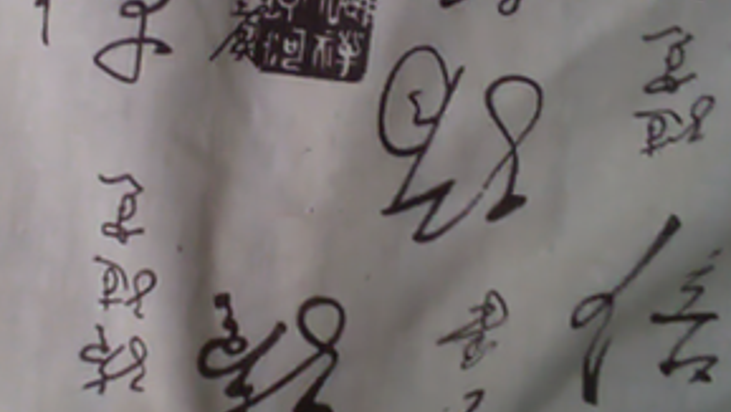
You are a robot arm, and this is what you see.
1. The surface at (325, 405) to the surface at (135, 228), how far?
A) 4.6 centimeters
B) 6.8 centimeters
B) 6.8 centimeters
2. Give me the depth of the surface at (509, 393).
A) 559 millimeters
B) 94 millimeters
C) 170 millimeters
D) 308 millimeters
D) 308 millimeters
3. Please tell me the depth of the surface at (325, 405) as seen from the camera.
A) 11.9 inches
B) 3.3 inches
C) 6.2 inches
A) 11.9 inches
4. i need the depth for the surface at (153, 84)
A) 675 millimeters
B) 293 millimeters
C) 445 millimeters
B) 293 millimeters
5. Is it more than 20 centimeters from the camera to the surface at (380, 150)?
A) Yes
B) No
A) Yes
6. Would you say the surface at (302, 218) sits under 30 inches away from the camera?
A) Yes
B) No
A) Yes
